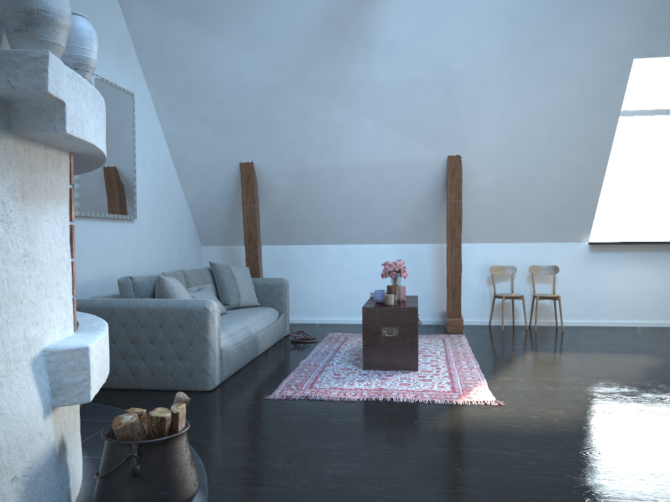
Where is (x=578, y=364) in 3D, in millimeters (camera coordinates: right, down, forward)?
(1935, 901, 4607)

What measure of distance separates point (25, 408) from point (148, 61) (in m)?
4.54

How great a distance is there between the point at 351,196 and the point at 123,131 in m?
2.47

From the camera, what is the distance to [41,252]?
6.63ft

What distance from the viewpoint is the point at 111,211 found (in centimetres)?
505

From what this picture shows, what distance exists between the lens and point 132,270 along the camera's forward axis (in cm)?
547

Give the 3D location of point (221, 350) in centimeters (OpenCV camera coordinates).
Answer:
(-81, 71, 414)

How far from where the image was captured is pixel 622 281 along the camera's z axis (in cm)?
651

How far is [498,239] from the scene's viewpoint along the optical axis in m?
6.66

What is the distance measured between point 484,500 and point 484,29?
414 cm

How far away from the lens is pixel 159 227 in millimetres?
6062

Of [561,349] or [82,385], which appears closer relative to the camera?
[82,385]

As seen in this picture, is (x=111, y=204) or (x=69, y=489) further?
(x=111, y=204)

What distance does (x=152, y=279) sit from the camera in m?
4.51

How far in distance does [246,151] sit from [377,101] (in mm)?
1515

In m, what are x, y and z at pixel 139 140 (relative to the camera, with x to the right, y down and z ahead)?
(-1.90, -1.07, 5.62)

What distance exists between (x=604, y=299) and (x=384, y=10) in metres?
3.99

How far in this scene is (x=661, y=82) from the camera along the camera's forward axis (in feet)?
19.4

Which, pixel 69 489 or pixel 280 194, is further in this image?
pixel 280 194

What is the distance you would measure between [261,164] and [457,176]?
2.09 metres

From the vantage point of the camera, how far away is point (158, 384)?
393 cm

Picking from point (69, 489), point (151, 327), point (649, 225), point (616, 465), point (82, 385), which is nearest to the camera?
point (82, 385)

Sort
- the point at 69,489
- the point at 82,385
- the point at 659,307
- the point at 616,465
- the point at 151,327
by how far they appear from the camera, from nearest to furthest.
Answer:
the point at 82,385 → the point at 69,489 → the point at 616,465 → the point at 151,327 → the point at 659,307
